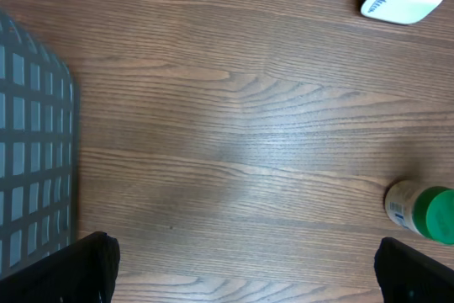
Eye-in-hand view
The green lid located at (444, 207) has a depth from the camera of 29.1 centimeters.
Measured left/right from the fingertips, the green lid located at (444, 207) sits 21.5 centimeters to the right.
